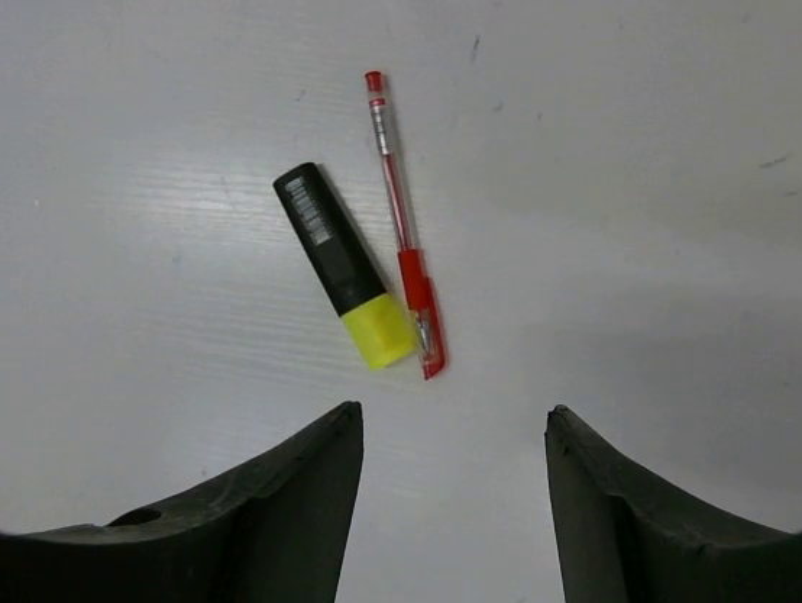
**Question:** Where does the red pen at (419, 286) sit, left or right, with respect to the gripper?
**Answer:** left

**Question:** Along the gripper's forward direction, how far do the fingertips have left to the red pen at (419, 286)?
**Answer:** 0.12 m

